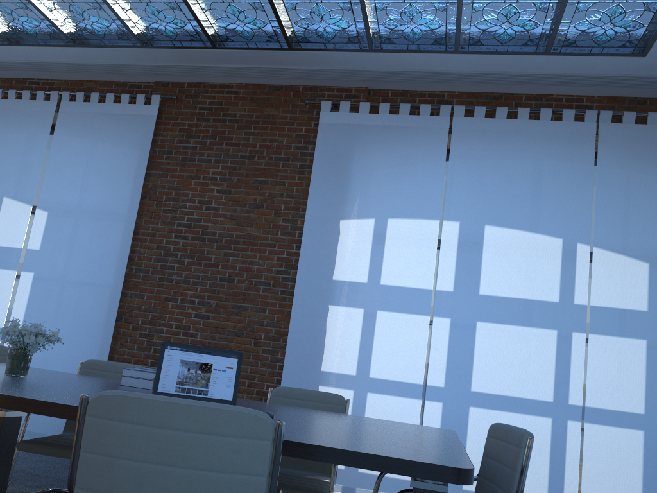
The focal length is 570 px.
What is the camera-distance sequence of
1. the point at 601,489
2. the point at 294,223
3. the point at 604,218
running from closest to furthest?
the point at 601,489 < the point at 604,218 < the point at 294,223

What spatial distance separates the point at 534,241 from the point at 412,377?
65.5 inches

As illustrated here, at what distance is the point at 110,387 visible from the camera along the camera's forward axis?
3.16m

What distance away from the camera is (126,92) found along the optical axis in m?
6.46

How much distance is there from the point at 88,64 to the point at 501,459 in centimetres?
586

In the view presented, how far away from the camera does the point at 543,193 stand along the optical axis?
527 cm

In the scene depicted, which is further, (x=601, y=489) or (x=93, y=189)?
(x=93, y=189)

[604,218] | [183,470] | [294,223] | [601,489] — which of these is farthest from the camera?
[294,223]

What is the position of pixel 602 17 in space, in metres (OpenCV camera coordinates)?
(2.13, -1.95, 4.41)

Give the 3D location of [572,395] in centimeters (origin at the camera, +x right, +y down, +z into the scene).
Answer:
(209, 108, 487)

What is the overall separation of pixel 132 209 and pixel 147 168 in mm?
501

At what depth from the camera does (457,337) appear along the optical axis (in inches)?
203

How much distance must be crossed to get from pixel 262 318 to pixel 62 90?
145 inches

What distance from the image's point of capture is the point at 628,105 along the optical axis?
540cm

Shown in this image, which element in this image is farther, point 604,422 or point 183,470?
point 604,422

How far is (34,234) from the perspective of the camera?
6.17 metres

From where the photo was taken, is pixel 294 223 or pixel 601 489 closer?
pixel 601 489

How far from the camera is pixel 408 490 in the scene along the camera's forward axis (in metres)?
2.25

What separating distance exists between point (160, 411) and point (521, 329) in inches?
164

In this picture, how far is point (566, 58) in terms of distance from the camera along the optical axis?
195 inches

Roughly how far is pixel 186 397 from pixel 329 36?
373 cm

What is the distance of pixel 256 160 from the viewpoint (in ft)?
19.5

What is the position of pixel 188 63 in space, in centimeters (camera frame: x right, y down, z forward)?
(-146, -214, 590)
